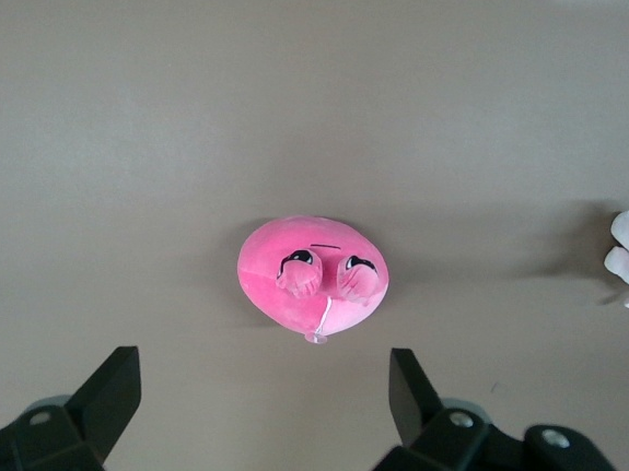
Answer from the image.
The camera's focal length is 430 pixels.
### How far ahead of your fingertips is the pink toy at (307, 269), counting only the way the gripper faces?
264 millimeters

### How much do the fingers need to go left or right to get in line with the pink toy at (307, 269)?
Right 27 millimeters

